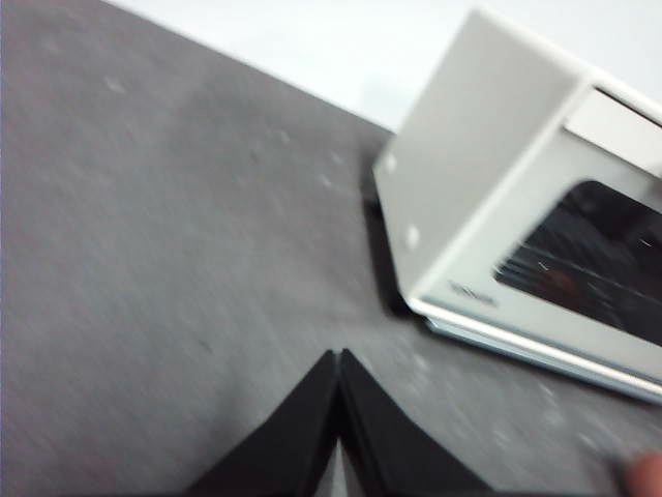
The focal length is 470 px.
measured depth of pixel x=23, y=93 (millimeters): 357
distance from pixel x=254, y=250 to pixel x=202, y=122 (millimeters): 182
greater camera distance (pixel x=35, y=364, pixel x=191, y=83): pixel x=191, y=83
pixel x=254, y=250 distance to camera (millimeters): 344
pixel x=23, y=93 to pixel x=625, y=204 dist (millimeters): 427
